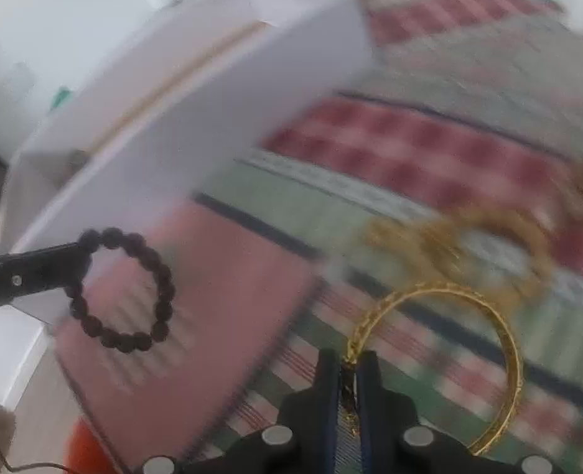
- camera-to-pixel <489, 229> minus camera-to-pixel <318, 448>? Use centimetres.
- 16.7 centimetres
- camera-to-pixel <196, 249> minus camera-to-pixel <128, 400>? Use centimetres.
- 5.9 centimetres
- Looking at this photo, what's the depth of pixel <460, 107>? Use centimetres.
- 30.6 centimetres
